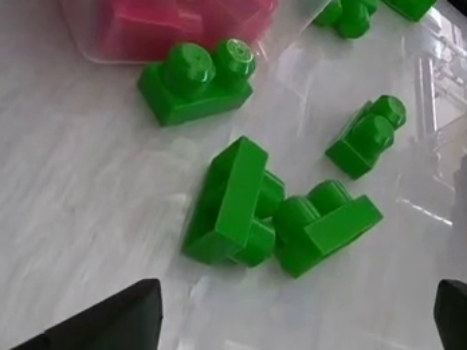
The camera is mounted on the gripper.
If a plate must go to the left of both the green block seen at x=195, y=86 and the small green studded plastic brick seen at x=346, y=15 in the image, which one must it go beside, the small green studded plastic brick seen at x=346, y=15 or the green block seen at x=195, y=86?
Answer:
the green block
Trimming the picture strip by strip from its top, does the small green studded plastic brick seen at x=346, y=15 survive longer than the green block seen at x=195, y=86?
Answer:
no
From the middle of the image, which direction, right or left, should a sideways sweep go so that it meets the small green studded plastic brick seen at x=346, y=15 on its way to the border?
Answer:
right
